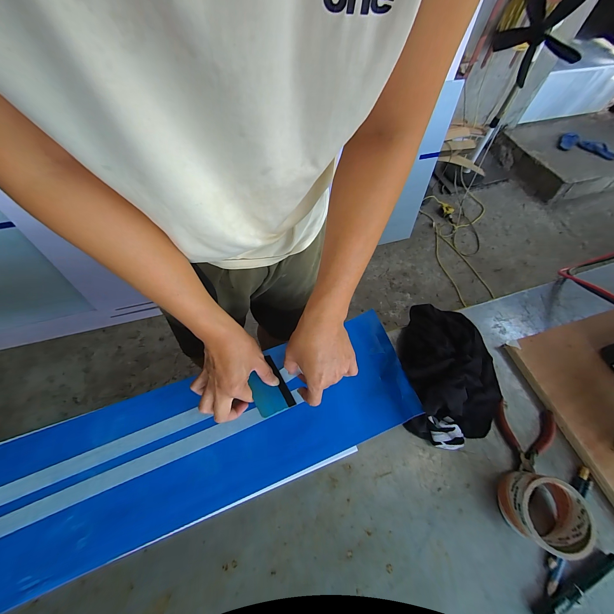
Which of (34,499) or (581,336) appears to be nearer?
(34,499)

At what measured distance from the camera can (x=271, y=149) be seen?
23.5cm

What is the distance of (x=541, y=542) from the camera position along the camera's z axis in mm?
324

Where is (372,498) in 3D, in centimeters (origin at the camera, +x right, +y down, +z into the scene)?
(9.5, 27.8, 38.4)

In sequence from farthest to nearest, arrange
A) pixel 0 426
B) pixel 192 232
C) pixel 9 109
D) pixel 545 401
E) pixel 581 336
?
pixel 0 426 → pixel 581 336 → pixel 545 401 → pixel 192 232 → pixel 9 109

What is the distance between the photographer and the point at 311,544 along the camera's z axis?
35.8 cm

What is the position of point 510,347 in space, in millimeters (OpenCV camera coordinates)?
(380, 76, 496)

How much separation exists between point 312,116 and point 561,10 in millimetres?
1706

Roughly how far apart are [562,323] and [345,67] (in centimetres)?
64.5

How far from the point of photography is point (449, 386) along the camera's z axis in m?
0.389

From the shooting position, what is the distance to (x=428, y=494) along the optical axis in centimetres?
39.1

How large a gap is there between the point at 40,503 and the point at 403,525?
0.499 metres

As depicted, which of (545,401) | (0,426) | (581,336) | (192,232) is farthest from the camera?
(0,426)

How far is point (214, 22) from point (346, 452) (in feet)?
1.570

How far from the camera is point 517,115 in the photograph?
6.082 ft

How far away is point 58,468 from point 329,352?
42.6 centimetres

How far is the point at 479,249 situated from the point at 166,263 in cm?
181.8

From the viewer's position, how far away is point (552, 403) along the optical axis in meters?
0.440

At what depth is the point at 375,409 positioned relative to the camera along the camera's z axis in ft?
1.424

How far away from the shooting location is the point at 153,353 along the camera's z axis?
125.2 centimetres

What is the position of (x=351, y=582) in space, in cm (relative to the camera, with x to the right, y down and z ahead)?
(5.8, 35.4, 34.1)

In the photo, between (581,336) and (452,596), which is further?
(581,336)

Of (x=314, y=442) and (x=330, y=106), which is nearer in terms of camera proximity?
(x=330, y=106)
